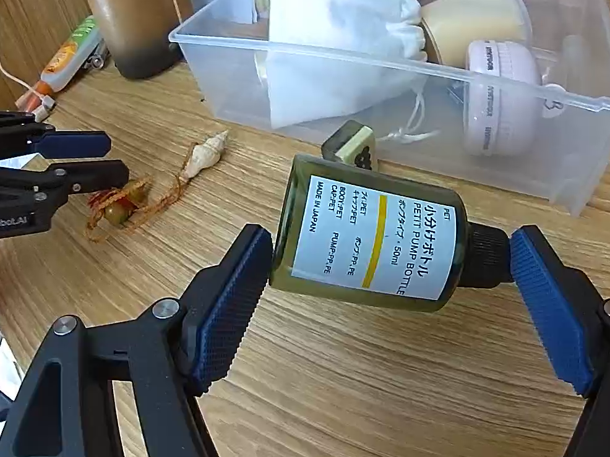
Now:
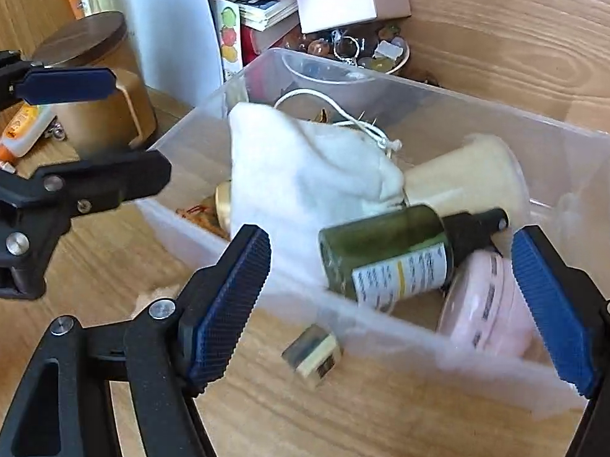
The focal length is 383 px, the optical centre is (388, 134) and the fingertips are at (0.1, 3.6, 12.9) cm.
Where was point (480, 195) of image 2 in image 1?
[489, 20]
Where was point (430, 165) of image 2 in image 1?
[442, 0]
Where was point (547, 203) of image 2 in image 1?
[552, 49]
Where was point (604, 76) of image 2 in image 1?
out of view
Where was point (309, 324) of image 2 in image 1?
[345, 122]
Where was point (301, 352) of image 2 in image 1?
[339, 143]
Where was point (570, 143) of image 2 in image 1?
out of view
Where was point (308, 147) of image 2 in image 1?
out of view
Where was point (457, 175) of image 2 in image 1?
[466, 2]
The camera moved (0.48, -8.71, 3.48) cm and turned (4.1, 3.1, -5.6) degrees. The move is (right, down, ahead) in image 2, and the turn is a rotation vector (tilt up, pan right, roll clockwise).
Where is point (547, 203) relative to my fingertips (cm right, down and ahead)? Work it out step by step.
Same point in image 1: (552, 49)
Lens distortion: too large to triangulate
Estimated depth ≈ 26.4 cm
Right of the camera ≈ 11.8 cm
Down from the camera ≈ 5.2 cm
From the fingertips = (right, down, depth) - fingertips = (11.8, 5.2, 26.4) - (0.1, 3.6, 12.9) = (11.7, 1.6, 13.5) cm
Would the fingertips close on that exact spot? no
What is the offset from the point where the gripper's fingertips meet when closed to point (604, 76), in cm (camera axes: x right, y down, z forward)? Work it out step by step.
Same point in image 1: out of view, so can't triangulate
Estimated depth ≈ 29.7 cm
Right of the camera ≈ 19.0 cm
Down from the camera ≈ -5.1 cm
From the fingertips = (right, down, depth) - fingertips = (19.0, -5.1, 29.7) - (0.1, 3.6, 12.9) = (18.9, -8.7, 16.8) cm
Would the fingertips close on that exact spot? no
